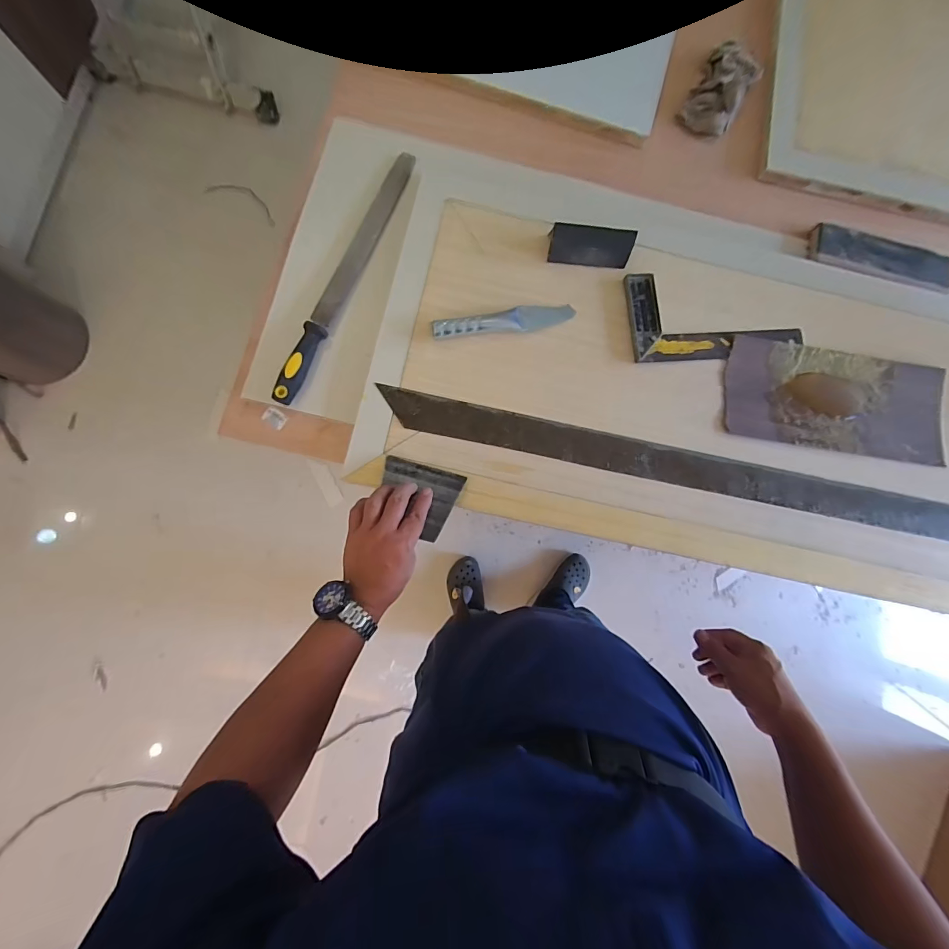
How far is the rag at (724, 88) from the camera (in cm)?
63.0
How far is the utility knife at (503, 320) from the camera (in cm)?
54.6
